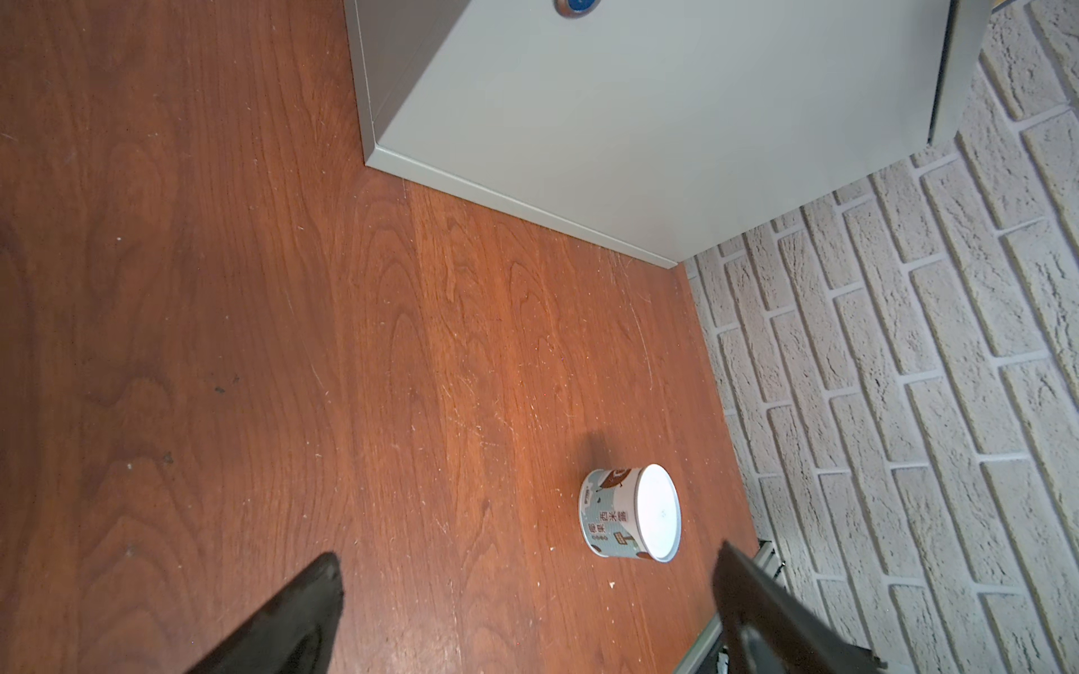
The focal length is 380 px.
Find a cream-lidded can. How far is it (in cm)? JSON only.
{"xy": [631, 511], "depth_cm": 31.5}
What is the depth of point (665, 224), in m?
0.498
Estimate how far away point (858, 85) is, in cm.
31.4
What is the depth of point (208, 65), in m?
0.226
